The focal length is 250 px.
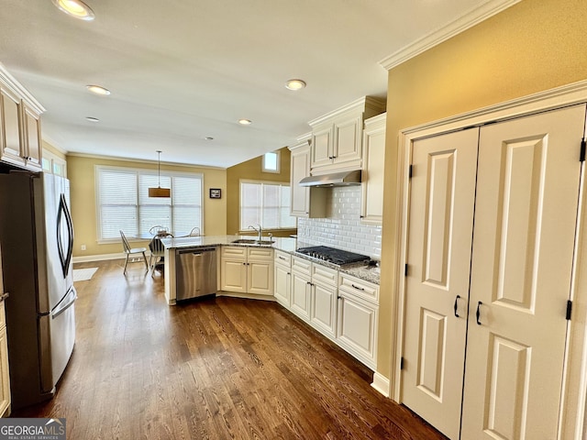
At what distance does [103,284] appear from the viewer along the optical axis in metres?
4.50

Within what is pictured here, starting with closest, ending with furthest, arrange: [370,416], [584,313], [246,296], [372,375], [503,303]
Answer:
[584,313] < [503,303] < [370,416] < [372,375] < [246,296]

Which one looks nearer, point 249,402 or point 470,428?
point 470,428

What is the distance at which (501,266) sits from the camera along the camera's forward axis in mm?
1361

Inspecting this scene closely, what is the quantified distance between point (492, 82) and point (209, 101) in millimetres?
2365

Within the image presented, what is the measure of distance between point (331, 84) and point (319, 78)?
160 mm

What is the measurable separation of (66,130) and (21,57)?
2614 mm

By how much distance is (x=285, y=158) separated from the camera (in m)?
8.73

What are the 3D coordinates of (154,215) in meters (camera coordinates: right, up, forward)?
(-3.75, 0.11, 6.83)

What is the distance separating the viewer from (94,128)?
3777 millimetres

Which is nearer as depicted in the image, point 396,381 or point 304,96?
point 396,381

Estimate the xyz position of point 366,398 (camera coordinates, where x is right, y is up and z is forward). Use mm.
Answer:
(560, -1369, 1945)

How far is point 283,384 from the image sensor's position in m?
2.09

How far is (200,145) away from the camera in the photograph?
4.73 meters

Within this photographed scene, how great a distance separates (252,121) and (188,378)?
2.85 m

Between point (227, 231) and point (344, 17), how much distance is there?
7112mm

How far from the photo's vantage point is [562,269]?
3.82ft

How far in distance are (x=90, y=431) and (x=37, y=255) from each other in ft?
4.09

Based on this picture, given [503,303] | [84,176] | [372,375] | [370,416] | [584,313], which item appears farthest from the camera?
[84,176]

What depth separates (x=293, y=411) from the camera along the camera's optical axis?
1824mm

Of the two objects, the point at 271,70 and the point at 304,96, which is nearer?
the point at 271,70

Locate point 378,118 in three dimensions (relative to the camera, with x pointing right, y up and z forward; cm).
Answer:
(79, 94, 236)

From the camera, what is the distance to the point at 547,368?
122cm
